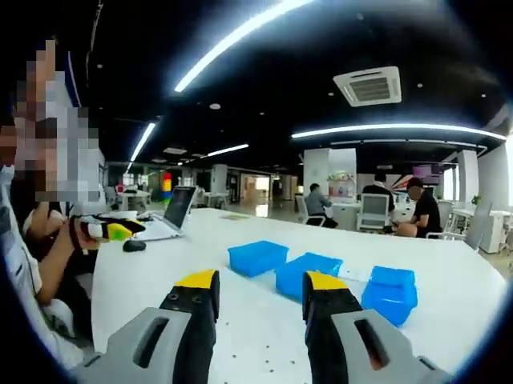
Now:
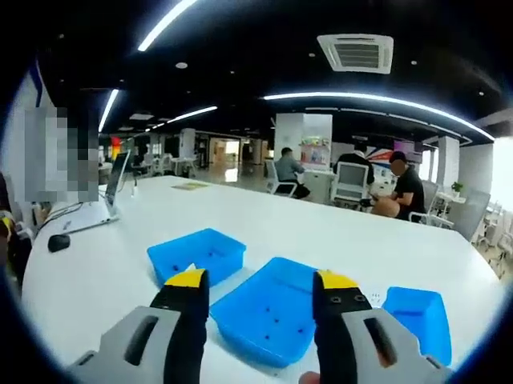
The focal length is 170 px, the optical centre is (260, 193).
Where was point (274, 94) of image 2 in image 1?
[301, 132]
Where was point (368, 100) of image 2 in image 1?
[387, 129]
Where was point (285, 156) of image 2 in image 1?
[314, 191]
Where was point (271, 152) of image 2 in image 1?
[300, 188]
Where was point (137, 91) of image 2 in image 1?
[173, 127]
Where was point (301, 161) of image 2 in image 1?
[329, 195]
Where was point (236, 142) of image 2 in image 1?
[266, 178]
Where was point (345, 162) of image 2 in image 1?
[367, 193]
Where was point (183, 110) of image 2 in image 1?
[216, 147]
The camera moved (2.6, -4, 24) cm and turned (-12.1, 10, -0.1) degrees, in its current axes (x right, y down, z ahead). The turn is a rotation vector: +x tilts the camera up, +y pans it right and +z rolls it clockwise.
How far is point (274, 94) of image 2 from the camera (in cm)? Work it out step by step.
Match in image 1: (301, 132)
Lens distortion: too large to triangulate
Depth by eye: about 356.9 cm
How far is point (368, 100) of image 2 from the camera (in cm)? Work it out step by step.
Match in image 1: (387, 129)
Lens distortion: too large to triangulate
Depth by eye: about 302.9 cm
